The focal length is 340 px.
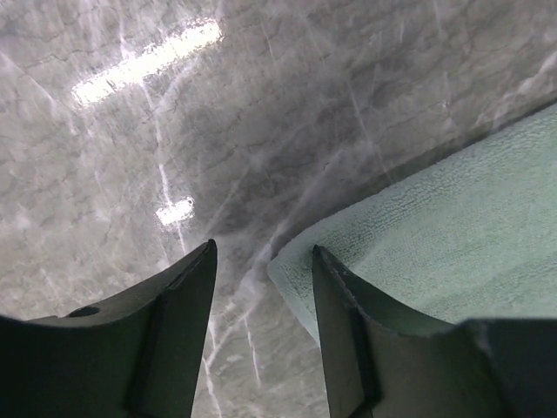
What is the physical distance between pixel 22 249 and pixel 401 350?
0.18m

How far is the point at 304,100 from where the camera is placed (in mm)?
136

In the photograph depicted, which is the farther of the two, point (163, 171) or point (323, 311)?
point (163, 171)

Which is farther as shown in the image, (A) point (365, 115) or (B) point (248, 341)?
(B) point (248, 341)

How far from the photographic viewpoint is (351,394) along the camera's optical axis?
73 mm

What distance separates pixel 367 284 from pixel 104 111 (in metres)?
0.12

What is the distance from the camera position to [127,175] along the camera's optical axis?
147 mm

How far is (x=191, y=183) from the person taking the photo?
0.491 ft

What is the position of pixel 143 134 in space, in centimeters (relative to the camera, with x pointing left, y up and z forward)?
(5.5, 3.1, 13.9)

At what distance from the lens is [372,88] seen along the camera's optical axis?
13.5 centimetres

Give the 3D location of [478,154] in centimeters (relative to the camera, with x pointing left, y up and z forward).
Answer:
(-8.9, 2.5, 14.9)

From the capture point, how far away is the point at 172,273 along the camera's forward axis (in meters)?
0.10

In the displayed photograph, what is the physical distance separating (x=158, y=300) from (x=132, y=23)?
0.10 metres

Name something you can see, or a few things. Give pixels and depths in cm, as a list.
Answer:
- towel (452, 226): 16.3 cm

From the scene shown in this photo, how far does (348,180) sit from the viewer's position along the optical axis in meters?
0.15

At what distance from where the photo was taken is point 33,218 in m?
0.15

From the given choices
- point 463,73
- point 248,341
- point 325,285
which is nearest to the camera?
point 325,285

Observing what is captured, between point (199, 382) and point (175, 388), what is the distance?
0.13 metres
